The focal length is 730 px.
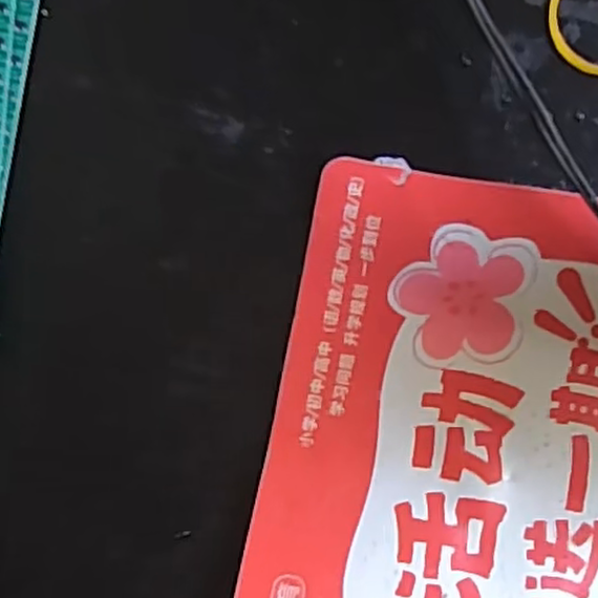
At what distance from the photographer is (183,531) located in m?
0.176

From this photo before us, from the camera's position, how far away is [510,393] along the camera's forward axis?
0.550 feet

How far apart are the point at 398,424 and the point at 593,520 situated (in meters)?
0.053

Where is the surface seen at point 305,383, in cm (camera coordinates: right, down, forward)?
(0.3, 2.1, 17.7)

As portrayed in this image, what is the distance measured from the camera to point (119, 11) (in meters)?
0.196

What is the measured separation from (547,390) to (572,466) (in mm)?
19

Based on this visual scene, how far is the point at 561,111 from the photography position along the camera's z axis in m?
0.181

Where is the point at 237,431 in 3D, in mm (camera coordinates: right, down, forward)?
(-13, 32, 177)

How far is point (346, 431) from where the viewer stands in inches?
6.85

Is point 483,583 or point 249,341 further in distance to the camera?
point 249,341

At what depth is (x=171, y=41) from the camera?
0.194 metres

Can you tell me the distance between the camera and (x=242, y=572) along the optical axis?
0.544ft

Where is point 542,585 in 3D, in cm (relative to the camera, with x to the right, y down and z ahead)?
(5.7, 6.8, 15.8)

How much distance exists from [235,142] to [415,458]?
0.089 meters

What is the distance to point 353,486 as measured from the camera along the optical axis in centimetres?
17.0

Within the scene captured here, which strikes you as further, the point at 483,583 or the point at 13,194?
the point at 13,194

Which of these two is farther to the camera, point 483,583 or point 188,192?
point 188,192

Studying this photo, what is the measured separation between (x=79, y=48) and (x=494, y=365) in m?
0.126

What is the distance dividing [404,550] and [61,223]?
0.369ft

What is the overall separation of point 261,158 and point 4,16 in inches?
2.63

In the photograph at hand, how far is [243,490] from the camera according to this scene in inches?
6.77
